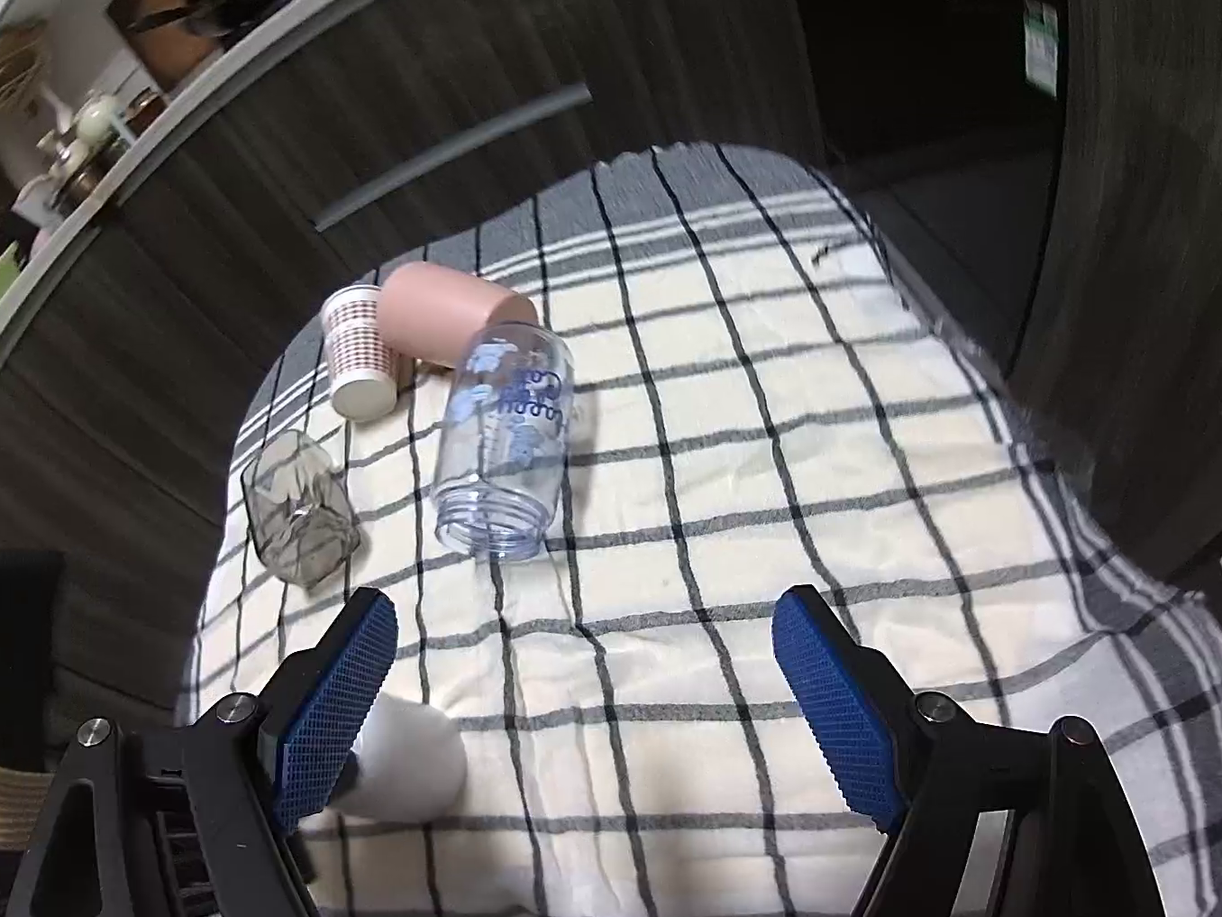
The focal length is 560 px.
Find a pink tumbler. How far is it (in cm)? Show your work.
Position in the image: (433, 311)
Endpoints: (442, 364), (468, 274)
Size in the image = √((468 - 442)² + (364 - 274)²) = 94 px
Physical size ≈ 6.5 cm
Depth = focal length × physical size / size in the image = 560 × 6.5 / 94 = 38.7 cm
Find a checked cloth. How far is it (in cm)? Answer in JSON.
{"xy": [653, 828], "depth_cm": 19.3}
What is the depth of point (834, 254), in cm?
33.4
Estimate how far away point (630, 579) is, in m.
0.268
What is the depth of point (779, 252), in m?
0.354
